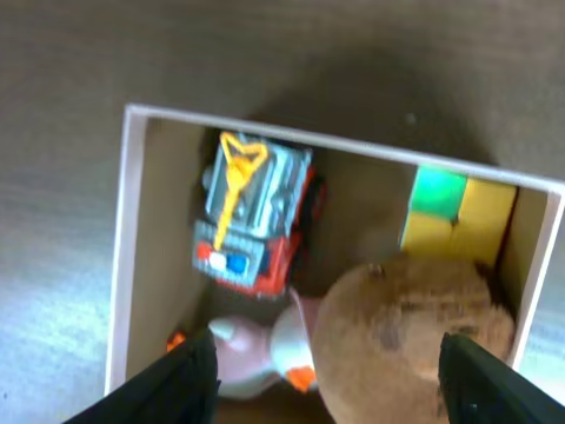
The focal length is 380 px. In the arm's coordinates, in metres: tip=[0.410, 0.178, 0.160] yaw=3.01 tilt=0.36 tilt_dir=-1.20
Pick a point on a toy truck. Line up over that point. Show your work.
Toy truck: pixel (264, 186)
Where the gripper would land: (378, 235)
Offset right in the picture ≈ -0.054 m
Offset up in the picture ≈ 0.035 m
Picture right, in the arm's axes = (cos(yaw), sin(yaw)) = (cos(3.01), sin(3.01)) = (-0.991, 0.131)
Picture up, in the arm's axes = (-sin(yaw), cos(yaw)) = (-0.131, -0.991)
Move = offset right · picture right + offset up · picture up = -0.054 · (-0.991, 0.131) + 0.035 · (-0.131, -0.991) = (0.049, -0.042) m
Target = tip + move = (0.410, 0.178) + (0.049, -0.042) = (0.459, 0.136) m
Length of the move = √(0.049² + (-0.042)²) = 0.065 m
Lined up to begin with (within 0.02 m)? 0.065 ≥ 0.02, so no
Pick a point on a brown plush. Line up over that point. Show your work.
Brown plush: pixel (403, 300)
Where the gripper would land: (378, 235)
Offset right in the picture ≈ 0.018 m
Offset up in the picture ≈ -0.011 m
Picture right, in the arm's axes = (cos(yaw), sin(yaw)) = (cos(3.01), sin(3.01)) = (-0.991, 0.131)
Picture up, in the arm's axes = (-sin(yaw), cos(yaw)) = (-0.131, -0.991)
Move = offset right · picture right + offset up · picture up = 0.018 · (-0.991, 0.131) + (-0.011) · (-0.131, -0.991) = (-0.016, 0.013) m
Target = tip + move = (0.410, 0.178) + (-0.016, 0.013) = (0.394, 0.191) m
Length of the move = √((-0.016)² + 0.013²) = 0.021 m
Lined up to begin with (within 0.02 m)? 0.021 ≥ 0.02, so no
